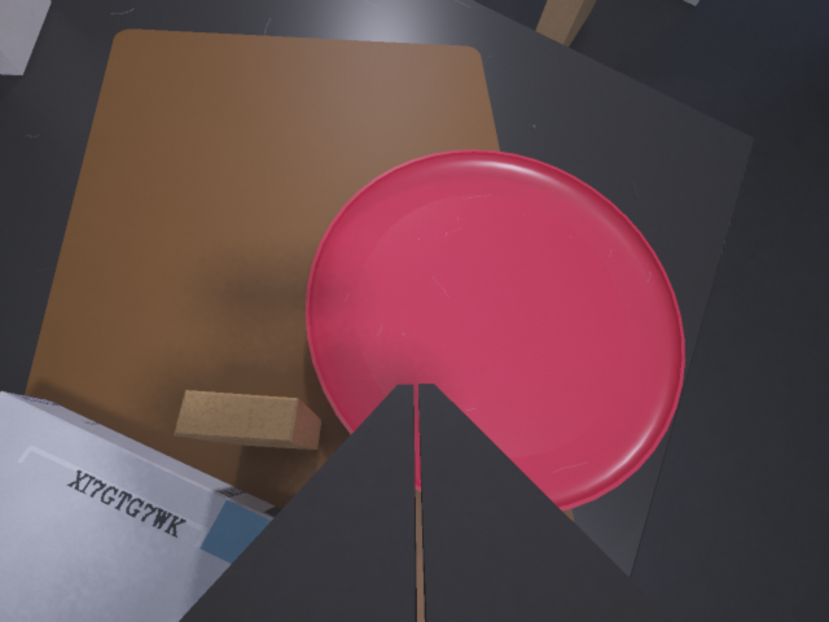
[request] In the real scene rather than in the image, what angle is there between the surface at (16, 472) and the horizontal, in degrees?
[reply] 0
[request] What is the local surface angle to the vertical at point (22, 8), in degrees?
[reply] 0
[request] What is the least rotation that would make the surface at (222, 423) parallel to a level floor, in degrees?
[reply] 0
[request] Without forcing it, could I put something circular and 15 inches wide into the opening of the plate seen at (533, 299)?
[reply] no
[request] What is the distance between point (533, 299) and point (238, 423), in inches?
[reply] 7
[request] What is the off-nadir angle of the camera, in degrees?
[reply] 22
